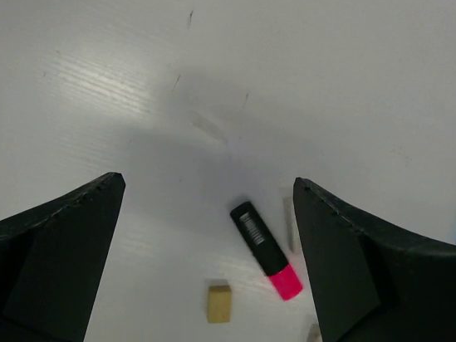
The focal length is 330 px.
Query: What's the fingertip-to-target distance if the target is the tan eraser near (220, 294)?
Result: 7.9 inches
